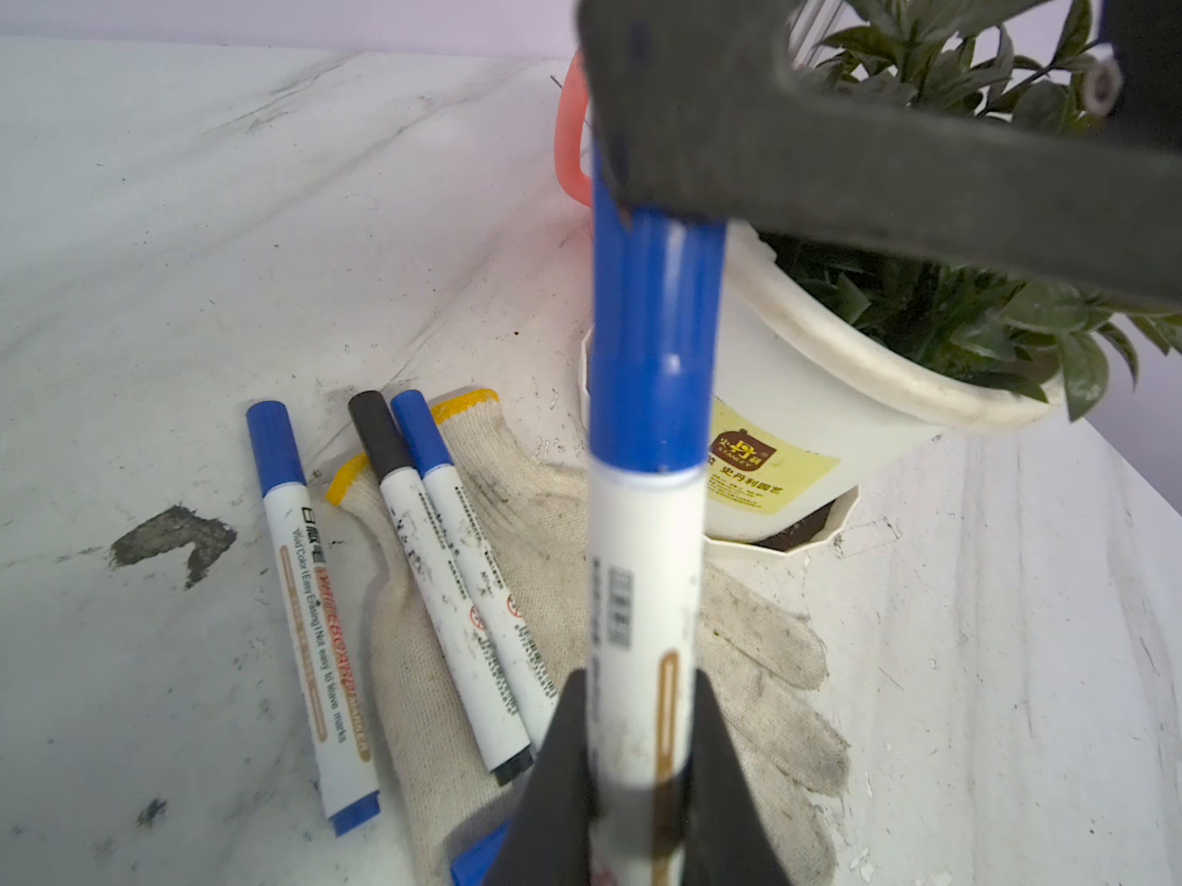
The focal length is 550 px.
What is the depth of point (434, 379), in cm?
25.2
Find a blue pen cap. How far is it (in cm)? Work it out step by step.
Location: (269, 426)
Endpoints: (262, 401), (283, 483)
Size in pixels = sqrt((283 - 262)^2 + (483 - 401)^2) = 85 px
Physical size ≈ 3.2 cm
Depth = focal length * physical size / size in pixels = 550 * 3.2 / 85 = 20.7 cm
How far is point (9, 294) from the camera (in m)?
0.204
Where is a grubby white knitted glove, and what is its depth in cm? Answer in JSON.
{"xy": [760, 648], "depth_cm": 23.5}
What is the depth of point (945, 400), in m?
0.144
